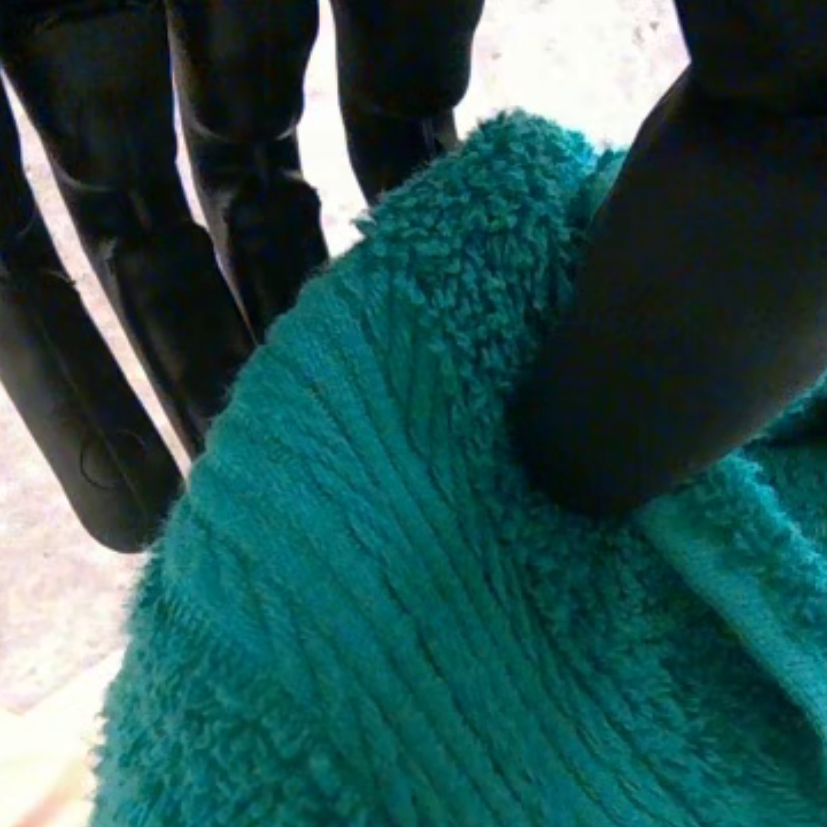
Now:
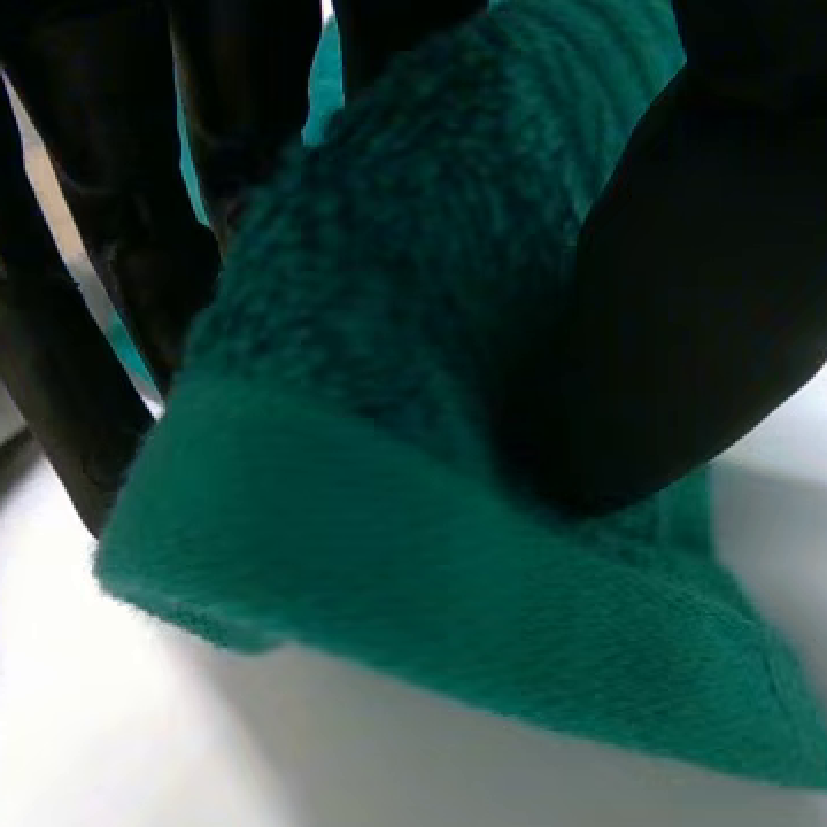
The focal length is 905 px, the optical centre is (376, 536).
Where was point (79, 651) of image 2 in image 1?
out of view
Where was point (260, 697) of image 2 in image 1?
out of view
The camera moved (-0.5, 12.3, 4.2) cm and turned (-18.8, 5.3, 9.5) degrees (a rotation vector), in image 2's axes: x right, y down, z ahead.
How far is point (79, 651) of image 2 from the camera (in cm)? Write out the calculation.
Match in image 1: out of view, so can't triangulate
Depth by eye ~ 19.1 cm
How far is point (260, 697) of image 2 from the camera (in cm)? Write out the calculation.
Match in image 1: out of view, so can't triangulate
Depth by eye ~ 15.8 cm
